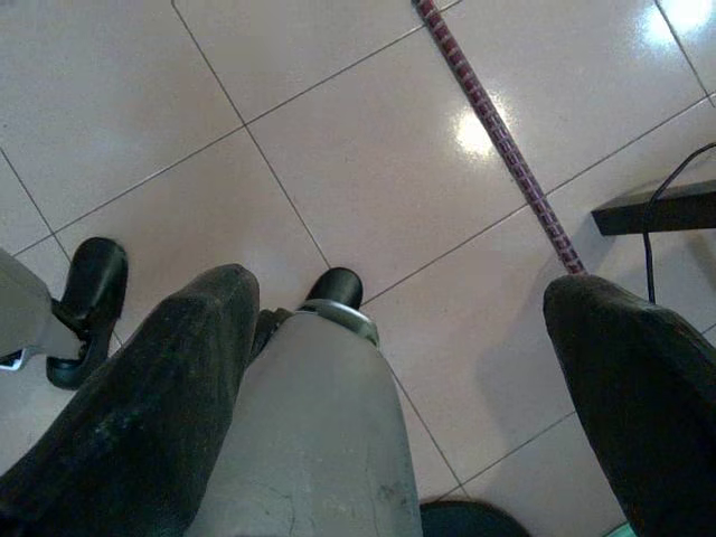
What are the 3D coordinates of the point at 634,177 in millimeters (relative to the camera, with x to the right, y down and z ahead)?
(406, -125, 641)

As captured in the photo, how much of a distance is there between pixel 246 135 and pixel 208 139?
0.051m

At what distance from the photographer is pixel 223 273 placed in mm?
93

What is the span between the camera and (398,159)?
2.021 ft

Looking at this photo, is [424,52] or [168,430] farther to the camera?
[424,52]

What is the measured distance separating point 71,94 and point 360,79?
383 millimetres

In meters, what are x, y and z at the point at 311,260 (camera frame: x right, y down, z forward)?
(-0.062, -0.004, 0.630)

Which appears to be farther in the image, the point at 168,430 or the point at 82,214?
the point at 82,214

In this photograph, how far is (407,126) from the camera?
614 millimetres

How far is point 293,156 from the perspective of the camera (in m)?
0.607

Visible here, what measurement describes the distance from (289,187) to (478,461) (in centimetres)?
47.8

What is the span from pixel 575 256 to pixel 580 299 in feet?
2.017

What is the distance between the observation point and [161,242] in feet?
1.982

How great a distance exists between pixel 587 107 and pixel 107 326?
72.6 cm

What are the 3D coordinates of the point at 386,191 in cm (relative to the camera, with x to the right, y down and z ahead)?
(4.3, -9.8, 61.8)

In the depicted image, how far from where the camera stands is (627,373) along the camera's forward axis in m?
0.071

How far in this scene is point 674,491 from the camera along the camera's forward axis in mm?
64

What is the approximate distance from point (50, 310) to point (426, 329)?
452mm

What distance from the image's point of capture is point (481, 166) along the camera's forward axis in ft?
2.068

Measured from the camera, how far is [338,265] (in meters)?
0.629
